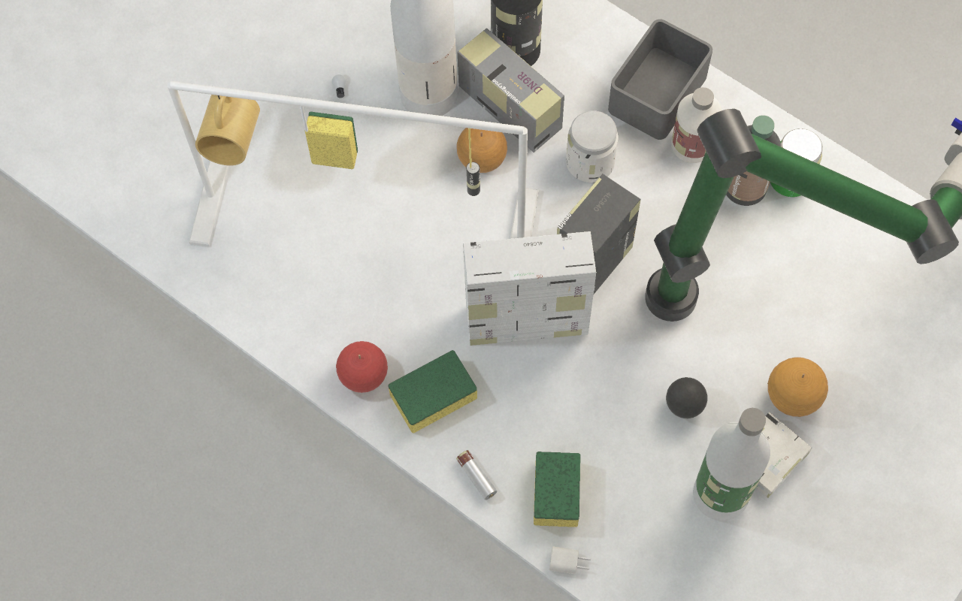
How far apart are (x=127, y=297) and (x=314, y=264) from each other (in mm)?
1055

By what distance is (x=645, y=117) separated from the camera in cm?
233.6

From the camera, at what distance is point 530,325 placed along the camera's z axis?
86.37 inches

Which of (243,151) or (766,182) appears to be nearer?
(243,151)

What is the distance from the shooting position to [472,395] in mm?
2183

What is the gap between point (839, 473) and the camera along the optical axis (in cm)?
215.8

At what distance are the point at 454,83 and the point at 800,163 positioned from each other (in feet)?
2.10

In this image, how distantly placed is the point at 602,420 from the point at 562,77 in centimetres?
55.5

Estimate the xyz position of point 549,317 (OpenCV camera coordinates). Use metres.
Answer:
(0.094, 0.023, 2.174)

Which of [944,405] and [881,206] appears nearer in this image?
[881,206]

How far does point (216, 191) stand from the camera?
2331 millimetres

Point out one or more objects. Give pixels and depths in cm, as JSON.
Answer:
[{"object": "battery", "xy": [473, 179], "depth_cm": 213.8}, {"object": "bulb", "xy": [339, 85], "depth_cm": 239.4}]

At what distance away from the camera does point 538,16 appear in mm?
2318

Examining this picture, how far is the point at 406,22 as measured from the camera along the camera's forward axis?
7.127 feet

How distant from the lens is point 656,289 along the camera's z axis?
223.3 centimetres

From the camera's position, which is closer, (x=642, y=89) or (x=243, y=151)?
(x=243, y=151)

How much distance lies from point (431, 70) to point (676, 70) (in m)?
0.40

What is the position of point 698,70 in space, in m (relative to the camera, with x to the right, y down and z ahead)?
(0.320, -0.339, 2.332)
